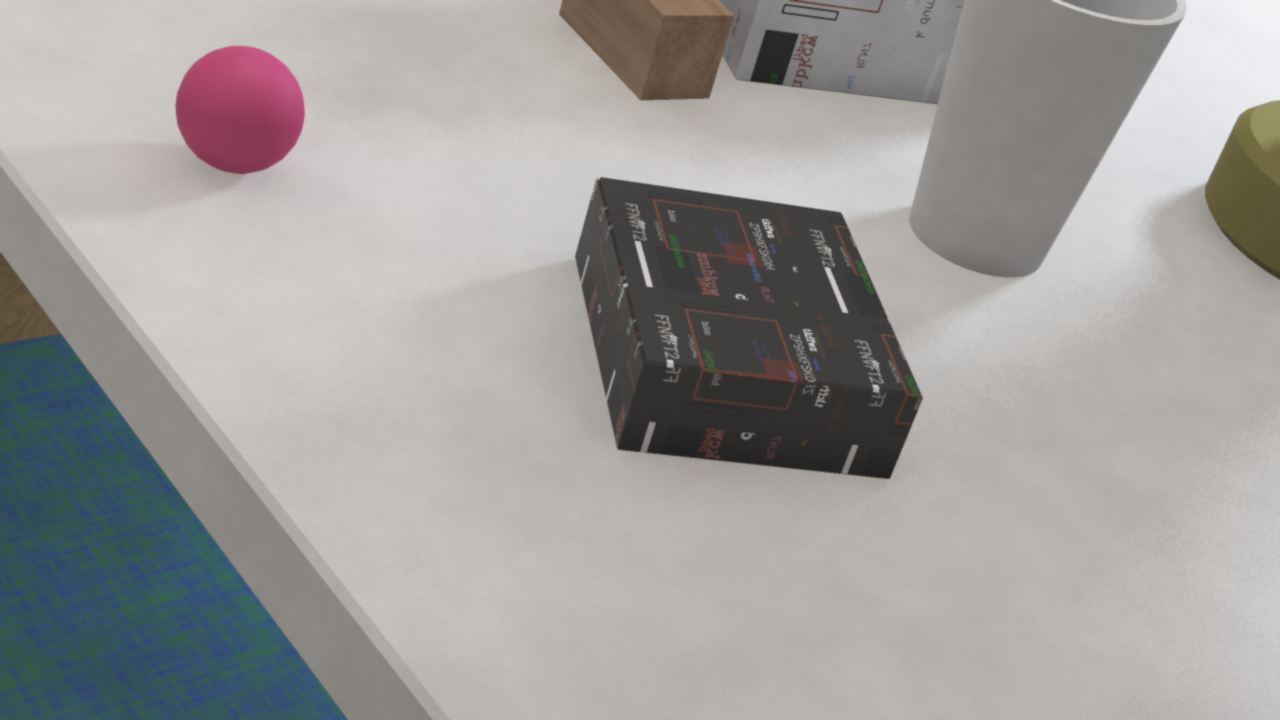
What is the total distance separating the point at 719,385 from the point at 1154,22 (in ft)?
0.621

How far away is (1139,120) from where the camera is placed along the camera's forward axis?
0.759m

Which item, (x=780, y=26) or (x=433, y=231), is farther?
(x=780, y=26)

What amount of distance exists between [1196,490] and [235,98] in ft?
0.960

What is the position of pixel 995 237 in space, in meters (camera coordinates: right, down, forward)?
(0.113, -0.039, 0.612)

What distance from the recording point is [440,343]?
0.512 meters

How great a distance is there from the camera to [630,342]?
0.491 meters

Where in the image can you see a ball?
(240,109)

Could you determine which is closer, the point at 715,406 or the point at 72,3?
the point at 715,406

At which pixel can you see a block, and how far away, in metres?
(655, 42), 0.651 metres

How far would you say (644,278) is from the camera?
1.671 ft

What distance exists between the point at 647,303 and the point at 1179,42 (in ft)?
1.427

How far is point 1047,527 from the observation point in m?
0.513

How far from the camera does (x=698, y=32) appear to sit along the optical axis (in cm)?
65.6

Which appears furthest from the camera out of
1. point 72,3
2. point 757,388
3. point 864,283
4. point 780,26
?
point 780,26

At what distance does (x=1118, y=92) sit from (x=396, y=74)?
0.232 m

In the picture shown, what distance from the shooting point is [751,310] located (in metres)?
0.509

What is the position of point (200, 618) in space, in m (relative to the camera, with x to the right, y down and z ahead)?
(-0.299, 0.176, 1.306)

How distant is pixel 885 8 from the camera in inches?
27.22
